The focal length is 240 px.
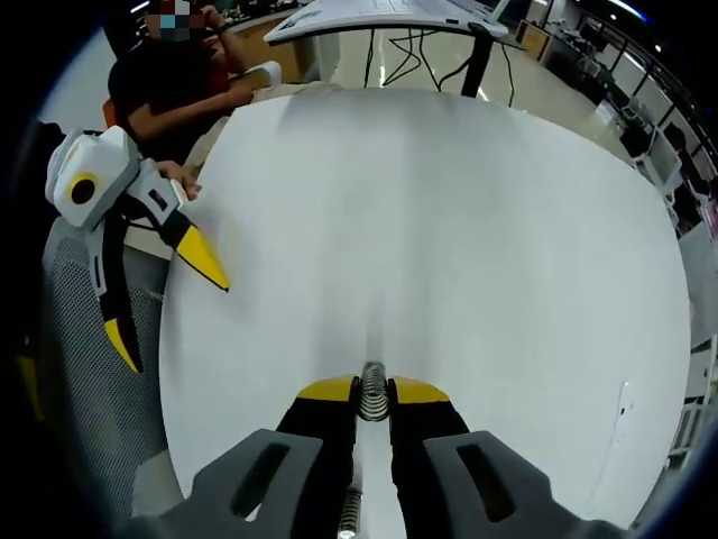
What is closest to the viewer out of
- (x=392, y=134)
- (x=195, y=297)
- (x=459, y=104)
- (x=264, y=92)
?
(x=195, y=297)

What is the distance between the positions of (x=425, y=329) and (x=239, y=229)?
7.91 inches

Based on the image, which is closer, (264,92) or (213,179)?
(213,179)

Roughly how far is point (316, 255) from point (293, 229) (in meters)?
0.037

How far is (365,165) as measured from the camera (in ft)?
0.761

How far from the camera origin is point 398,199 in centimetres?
21.9

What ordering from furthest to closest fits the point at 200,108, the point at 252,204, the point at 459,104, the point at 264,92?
the point at 264,92
the point at 200,108
the point at 459,104
the point at 252,204

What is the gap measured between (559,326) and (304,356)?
0.244 meters

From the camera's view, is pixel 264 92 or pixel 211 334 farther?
pixel 264 92

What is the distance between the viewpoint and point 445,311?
18.8 cm

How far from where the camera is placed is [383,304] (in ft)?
0.624

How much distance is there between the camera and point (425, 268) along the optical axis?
0.198 meters

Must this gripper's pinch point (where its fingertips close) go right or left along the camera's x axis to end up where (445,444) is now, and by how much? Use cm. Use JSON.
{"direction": "right", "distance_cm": 1.8}

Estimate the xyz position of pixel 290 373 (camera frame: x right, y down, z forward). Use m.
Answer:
(-0.064, 0.081, 0.175)

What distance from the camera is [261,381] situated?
0.565 feet

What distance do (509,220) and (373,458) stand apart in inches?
10.20

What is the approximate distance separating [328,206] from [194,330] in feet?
0.600

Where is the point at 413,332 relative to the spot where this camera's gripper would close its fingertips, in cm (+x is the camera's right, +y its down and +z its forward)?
(3.2, -1.5, 5.8)

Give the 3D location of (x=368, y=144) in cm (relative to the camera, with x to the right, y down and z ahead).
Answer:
(0.0, -14.8, 24.2)

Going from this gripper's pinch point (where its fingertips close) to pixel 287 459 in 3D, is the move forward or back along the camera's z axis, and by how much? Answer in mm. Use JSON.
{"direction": "back", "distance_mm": 81}

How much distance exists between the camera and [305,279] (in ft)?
0.648

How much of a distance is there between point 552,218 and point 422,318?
8.01 inches

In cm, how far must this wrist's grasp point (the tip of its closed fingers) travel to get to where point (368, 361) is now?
5.3

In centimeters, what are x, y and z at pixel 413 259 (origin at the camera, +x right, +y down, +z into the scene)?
(3.8, -1.2, 20.1)

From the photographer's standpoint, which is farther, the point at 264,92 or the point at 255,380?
the point at 264,92

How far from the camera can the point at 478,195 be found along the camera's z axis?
0.723 feet

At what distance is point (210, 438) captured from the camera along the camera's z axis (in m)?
0.152
